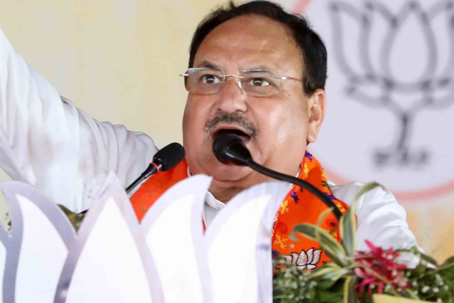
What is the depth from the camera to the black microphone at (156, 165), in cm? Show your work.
Edge pixels: (125, 188), (184, 149)
Physical span across the view ≈ 10.0 cm
Span in pixels = sqrt((184 - 125)^2 + (188 - 149)^2) = 71 px
Focal length ≈ 3270 px
Depth = focal length * physical span / span in pixels = 3270 * 10.0 / 71 = 460.6 cm
